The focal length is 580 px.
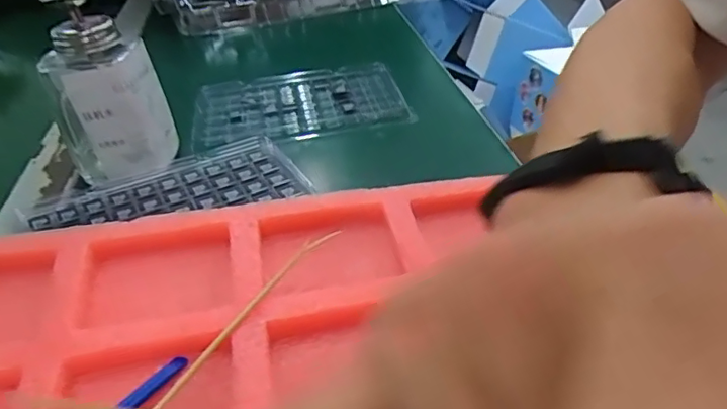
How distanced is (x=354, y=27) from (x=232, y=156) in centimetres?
36.8

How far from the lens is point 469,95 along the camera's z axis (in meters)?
0.97

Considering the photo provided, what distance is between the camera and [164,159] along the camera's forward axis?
40.4cm

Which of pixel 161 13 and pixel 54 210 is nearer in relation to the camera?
pixel 54 210

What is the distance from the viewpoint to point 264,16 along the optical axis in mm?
687

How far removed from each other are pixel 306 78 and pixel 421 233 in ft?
0.92

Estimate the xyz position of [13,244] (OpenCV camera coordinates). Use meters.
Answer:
(-0.167, 0.019, 0.285)

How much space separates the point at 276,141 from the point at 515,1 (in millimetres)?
834

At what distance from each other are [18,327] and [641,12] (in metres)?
0.33

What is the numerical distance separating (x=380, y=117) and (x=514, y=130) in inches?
23.96

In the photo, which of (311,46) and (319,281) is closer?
(319,281)

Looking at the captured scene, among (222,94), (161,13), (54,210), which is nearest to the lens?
(54,210)

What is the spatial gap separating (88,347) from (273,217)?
4.03 inches

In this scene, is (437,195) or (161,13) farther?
(161,13)

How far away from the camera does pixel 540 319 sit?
8.0 centimetres

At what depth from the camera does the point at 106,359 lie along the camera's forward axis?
236mm

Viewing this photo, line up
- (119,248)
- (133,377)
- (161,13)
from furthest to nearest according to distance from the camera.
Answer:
(161,13), (119,248), (133,377)

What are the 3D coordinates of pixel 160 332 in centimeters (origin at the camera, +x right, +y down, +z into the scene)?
(-8.3, 5.3, 24.1)

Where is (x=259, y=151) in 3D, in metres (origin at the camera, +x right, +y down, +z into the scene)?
(-0.072, -0.037, 0.410)

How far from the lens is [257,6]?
2.254 feet

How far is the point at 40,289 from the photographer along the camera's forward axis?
27.0cm

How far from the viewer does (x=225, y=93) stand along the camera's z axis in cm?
51.8

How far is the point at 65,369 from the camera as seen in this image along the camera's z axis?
232 mm
